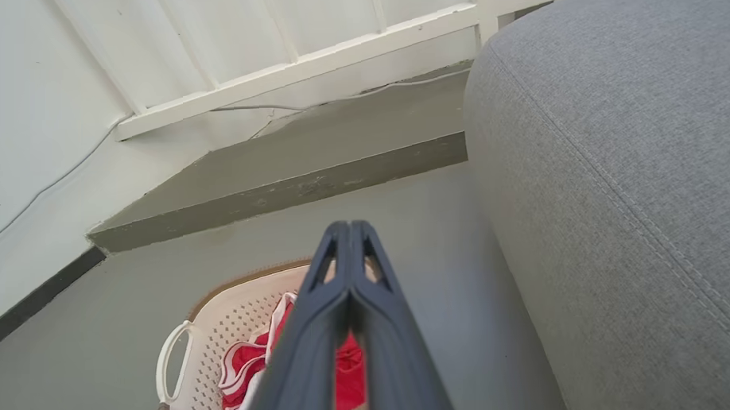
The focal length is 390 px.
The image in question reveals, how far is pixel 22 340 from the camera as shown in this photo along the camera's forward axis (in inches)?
30.59

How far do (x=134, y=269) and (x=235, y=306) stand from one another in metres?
0.469

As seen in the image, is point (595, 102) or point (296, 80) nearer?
point (595, 102)

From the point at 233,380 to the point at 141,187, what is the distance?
64.0cm

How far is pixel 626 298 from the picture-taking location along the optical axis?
232 millimetres

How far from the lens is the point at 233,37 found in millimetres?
982

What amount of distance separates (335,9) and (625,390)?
3.178ft

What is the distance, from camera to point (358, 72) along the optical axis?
1.042 m

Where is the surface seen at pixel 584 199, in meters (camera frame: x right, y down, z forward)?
(0.149, -0.004, 0.276)

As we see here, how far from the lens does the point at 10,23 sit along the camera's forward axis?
2.192 feet

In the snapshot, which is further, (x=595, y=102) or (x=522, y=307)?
(x=522, y=307)

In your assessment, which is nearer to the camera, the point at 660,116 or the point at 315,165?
the point at 660,116

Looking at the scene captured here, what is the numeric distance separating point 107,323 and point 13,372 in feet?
0.711

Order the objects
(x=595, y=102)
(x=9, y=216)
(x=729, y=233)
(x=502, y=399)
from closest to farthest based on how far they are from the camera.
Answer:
(x=729, y=233), (x=595, y=102), (x=502, y=399), (x=9, y=216)

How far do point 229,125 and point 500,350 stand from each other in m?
0.871

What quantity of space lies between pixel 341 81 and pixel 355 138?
0.866ft

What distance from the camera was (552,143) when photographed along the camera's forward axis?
1.040 ft

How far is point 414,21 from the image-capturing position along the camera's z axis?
0.781 metres

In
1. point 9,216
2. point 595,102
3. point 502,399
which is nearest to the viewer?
point 595,102

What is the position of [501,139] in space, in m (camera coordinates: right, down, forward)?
(0.136, -0.066, 0.399)

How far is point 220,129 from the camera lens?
40.95 inches

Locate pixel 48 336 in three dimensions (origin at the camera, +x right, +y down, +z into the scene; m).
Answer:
(-0.674, 0.282, 0.764)

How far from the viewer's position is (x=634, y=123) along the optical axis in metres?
0.271
